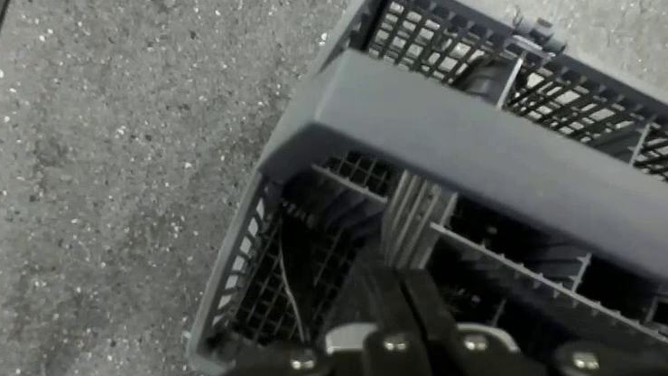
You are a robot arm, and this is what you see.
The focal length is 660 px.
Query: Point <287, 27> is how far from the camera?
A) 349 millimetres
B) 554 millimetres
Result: A
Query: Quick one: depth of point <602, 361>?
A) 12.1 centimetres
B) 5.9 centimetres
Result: A
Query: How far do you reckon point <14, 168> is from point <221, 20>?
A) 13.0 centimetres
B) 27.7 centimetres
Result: A
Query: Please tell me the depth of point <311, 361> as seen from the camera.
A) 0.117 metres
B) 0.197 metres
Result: A
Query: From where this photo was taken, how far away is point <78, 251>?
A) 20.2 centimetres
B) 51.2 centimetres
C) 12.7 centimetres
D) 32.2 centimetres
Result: D
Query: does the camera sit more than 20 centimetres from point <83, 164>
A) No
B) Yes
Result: B
